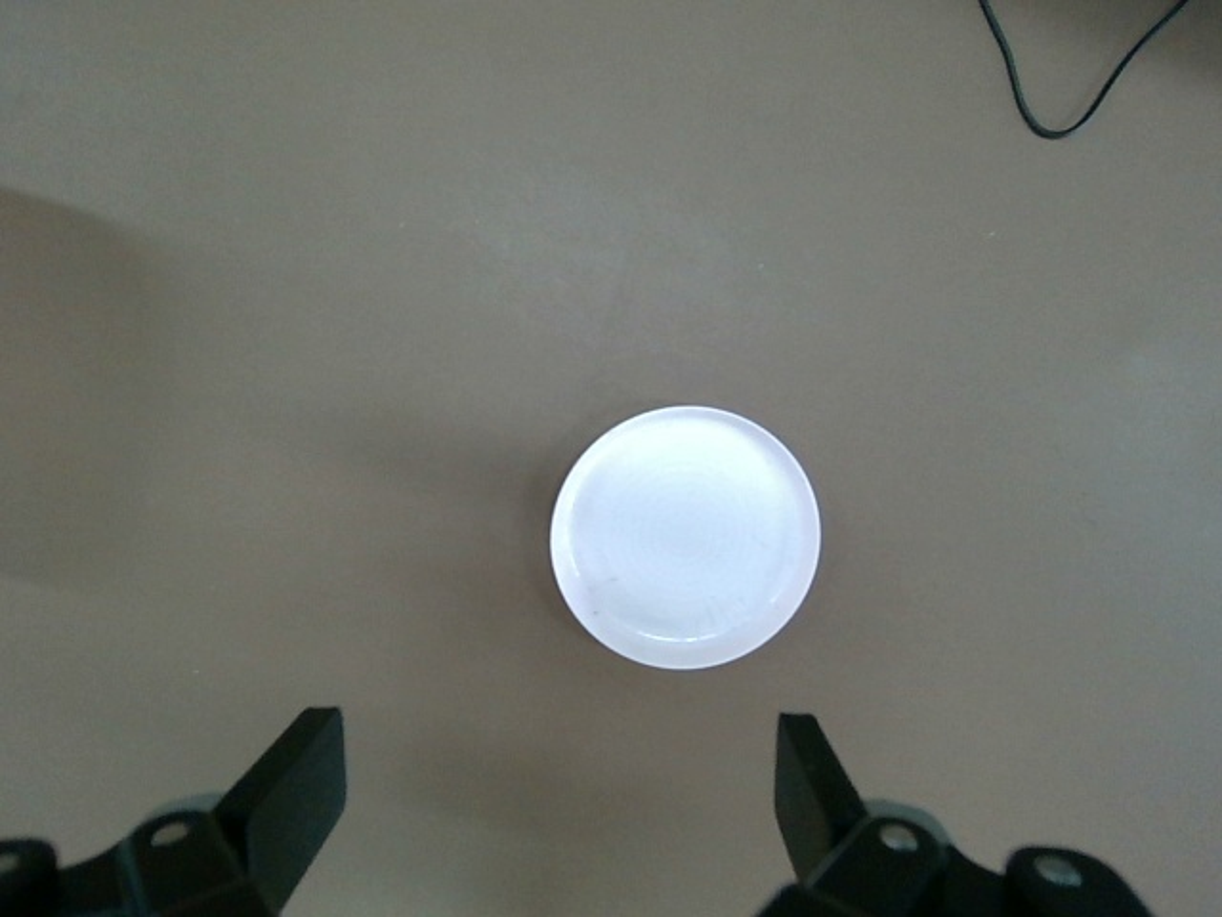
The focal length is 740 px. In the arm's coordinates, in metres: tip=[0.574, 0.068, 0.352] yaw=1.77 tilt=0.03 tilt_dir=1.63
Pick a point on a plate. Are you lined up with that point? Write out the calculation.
Plate: at (684, 520)
Spot straight below the gripper: (581, 488)
Error right in the picture: about 0.071 m
Error up in the picture: about -0.024 m
Picture right, in the arm's axes = (cos(yaw), sin(yaw)) = (cos(1.77), sin(1.77)) = (-0.198, 0.980)
Picture up, in the arm's axes = (-sin(yaw), cos(yaw)) = (-0.980, -0.198)
Move = error right * picture right + error up * picture up = 0.071 * (-0.198, 0.980) + (-0.024) * (-0.980, -0.198) = (0.009, 0.074) m
Goal = tip + move = (0.574, 0.068) + (0.009, 0.074) = (0.583, 0.142) m
Distance to move = sqrt(0.009^2 + 0.074^2) = 0.075 m
Lined up (within 0.02 m)? 0.075 >= 0.02, so no
